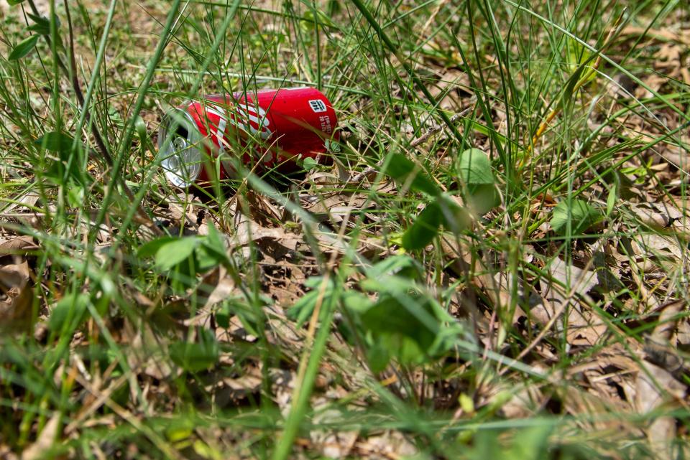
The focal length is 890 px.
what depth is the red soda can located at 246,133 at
approximately 59.3 centimetres
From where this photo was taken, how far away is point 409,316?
approximately 42.0 centimetres
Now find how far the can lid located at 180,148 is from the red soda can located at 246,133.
approximately 5.2 centimetres
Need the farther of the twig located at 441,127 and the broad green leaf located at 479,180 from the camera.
the twig
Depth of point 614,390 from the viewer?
approximately 48.0 centimetres
